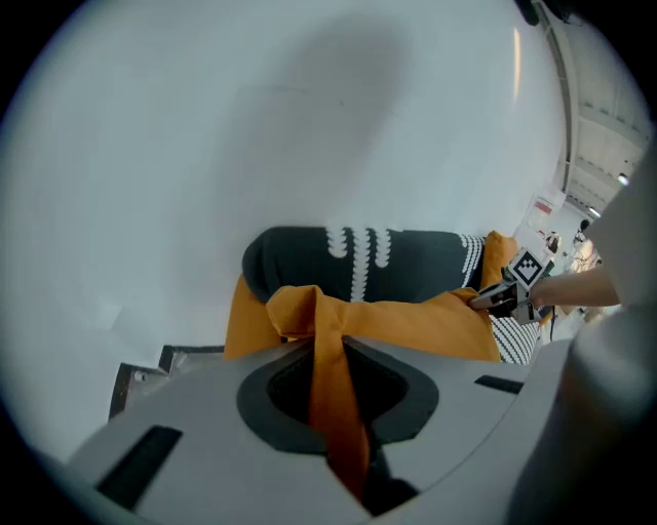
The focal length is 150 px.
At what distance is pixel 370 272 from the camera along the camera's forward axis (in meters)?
0.405

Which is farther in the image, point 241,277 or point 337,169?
point 241,277

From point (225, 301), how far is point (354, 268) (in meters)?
0.401

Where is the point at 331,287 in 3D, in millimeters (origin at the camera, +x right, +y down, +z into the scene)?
(3, 64, 377)

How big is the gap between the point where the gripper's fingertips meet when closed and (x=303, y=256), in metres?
0.242

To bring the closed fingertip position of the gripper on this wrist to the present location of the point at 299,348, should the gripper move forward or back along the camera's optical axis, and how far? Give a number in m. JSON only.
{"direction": "back", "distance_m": 0.020}

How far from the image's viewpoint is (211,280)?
0.363 metres

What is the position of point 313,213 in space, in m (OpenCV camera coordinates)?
(-0.038, -0.112, 0.353)

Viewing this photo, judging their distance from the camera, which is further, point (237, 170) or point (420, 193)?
point (420, 193)

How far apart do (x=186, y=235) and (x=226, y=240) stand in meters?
0.098

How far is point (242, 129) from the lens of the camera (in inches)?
8.21

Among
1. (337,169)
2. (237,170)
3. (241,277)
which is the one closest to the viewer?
(237,170)

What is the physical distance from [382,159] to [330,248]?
0.820 ft

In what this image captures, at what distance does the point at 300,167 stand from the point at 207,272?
34.8 cm

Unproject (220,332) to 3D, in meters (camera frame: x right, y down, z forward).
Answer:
(-0.419, 0.273, 0.489)

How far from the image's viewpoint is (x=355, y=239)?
372 mm

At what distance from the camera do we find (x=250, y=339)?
0.244 m

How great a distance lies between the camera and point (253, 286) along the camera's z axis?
0.994 ft

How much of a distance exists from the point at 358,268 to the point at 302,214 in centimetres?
19.0

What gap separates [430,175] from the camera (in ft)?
1.229

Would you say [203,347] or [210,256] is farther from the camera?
[203,347]

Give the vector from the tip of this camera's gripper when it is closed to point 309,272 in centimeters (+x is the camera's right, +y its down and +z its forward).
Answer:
(-5.4, -2.9, 23.6)

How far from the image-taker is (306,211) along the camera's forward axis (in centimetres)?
34.4

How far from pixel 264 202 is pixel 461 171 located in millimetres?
623

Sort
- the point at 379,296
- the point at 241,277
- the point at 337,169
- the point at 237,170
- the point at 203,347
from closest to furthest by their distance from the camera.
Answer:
the point at 237,170
the point at 337,169
the point at 241,277
the point at 379,296
the point at 203,347

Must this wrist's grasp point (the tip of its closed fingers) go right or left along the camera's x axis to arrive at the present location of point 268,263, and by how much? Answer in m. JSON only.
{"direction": "left", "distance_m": 0.137}

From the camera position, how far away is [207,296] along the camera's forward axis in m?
0.387
